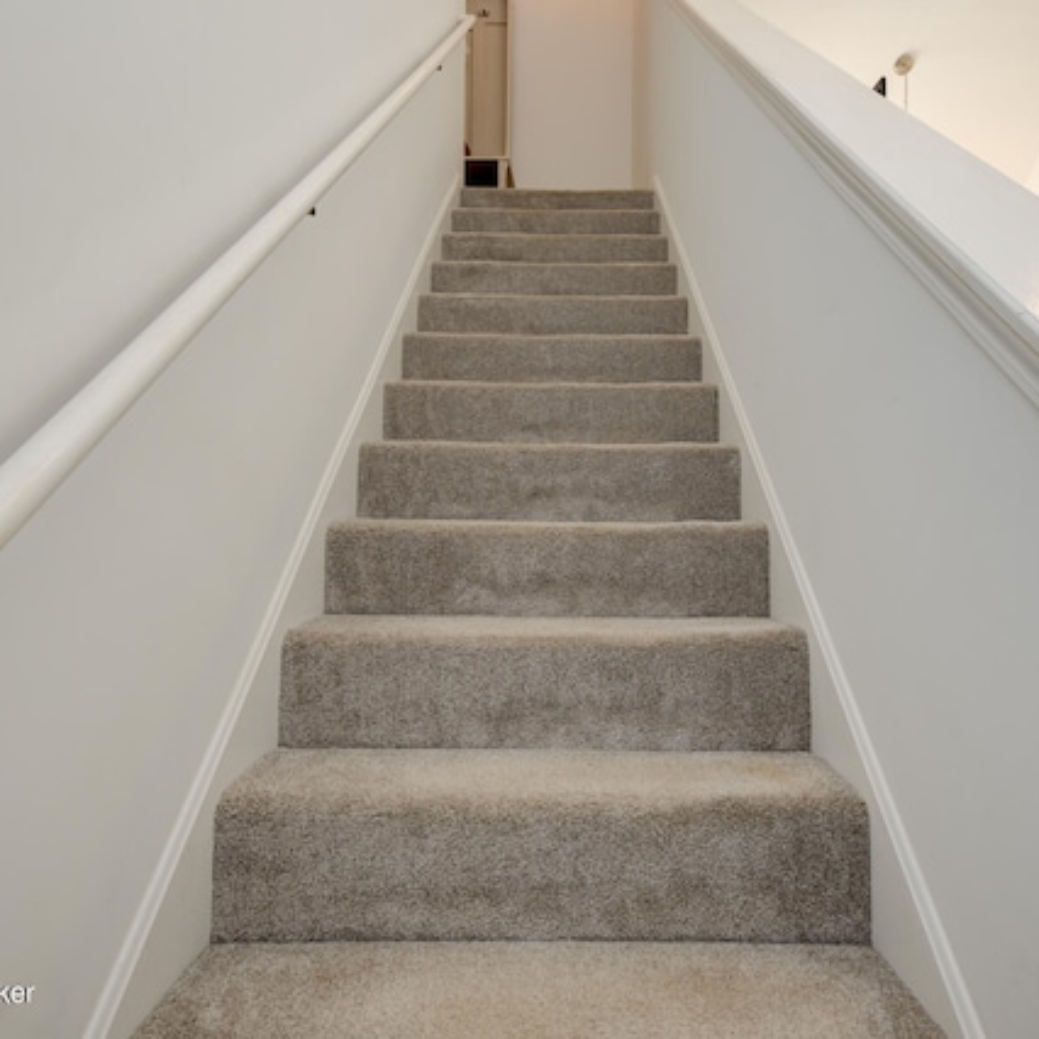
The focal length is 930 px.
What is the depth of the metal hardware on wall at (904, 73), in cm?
463.7
